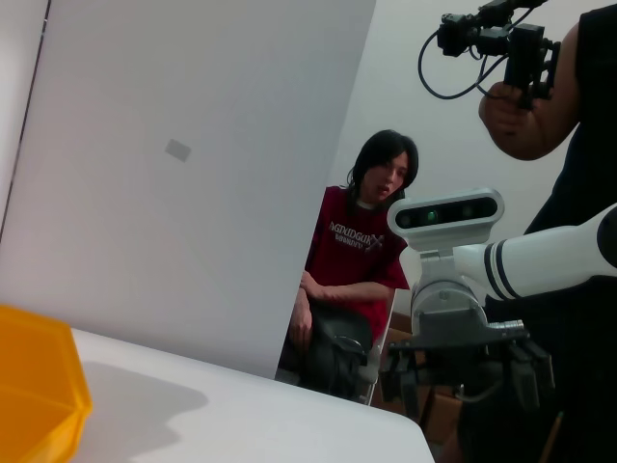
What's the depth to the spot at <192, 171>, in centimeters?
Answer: approximately 76.3 centimeters
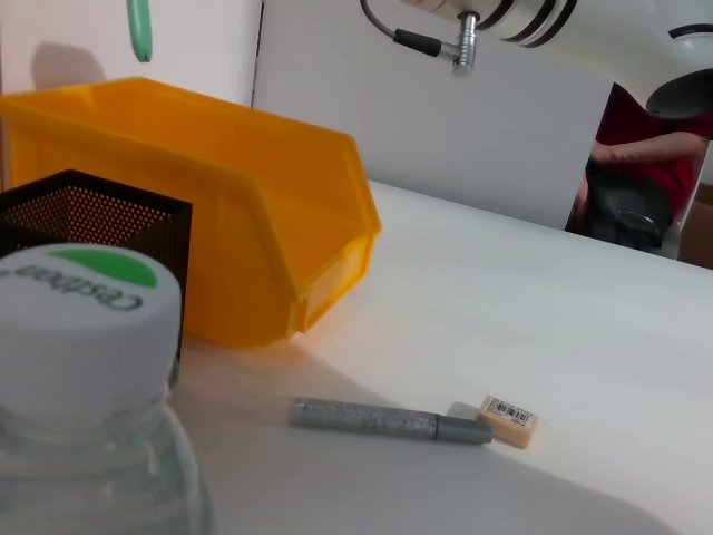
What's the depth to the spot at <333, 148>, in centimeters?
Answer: approximately 47.6 centimeters
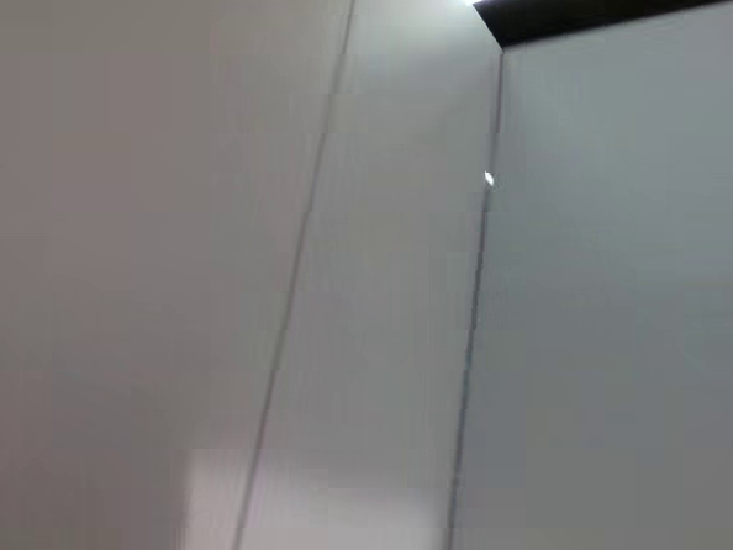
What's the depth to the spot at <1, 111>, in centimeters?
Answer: approximately 39.1 centimeters
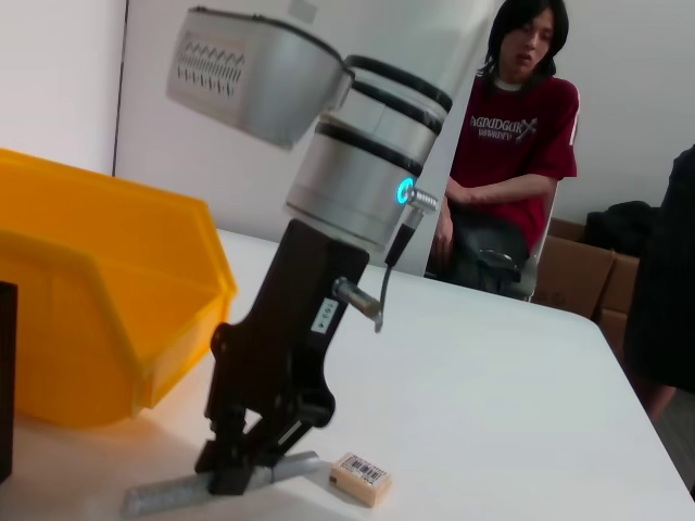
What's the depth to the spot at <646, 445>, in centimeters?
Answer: approximately 51.2 centimeters
